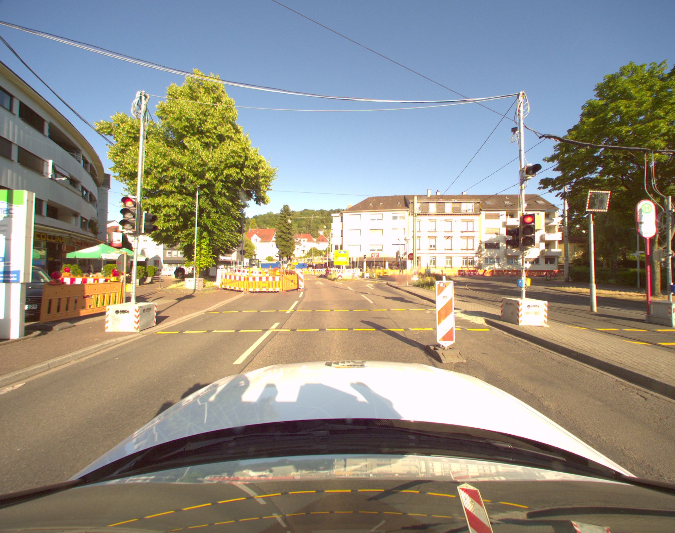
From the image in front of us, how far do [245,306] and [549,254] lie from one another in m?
54.0

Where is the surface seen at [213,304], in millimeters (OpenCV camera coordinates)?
(-5504, 1652, 10777)

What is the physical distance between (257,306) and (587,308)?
13.2 meters

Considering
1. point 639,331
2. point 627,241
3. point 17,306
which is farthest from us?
point 627,241

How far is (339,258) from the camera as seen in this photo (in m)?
29.3

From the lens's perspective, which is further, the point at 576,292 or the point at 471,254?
the point at 471,254

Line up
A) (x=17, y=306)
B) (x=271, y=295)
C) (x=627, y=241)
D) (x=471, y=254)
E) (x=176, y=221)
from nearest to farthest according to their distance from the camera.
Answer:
(x=17, y=306) < (x=271, y=295) < (x=176, y=221) < (x=627, y=241) < (x=471, y=254)

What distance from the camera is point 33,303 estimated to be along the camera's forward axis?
5387 millimetres

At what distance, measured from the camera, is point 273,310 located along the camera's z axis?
29.3ft

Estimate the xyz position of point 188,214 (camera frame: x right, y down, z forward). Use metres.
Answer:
(-9.86, -3.19, 16.19)

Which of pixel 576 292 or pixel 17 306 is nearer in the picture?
pixel 17 306

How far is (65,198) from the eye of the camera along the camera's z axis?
62.1 ft

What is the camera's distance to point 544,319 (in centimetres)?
737

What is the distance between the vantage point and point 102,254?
16.1m

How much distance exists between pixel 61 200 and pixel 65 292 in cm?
1855

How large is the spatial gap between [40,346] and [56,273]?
257 cm

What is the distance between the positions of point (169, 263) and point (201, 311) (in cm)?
6316

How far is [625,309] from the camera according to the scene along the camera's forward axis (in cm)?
1006

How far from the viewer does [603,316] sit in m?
8.35

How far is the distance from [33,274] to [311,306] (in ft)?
23.1

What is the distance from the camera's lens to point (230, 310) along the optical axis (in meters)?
9.36

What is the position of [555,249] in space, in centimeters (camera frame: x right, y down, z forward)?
(3799, -270, 4509)

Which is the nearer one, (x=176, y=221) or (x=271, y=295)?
(x=271, y=295)
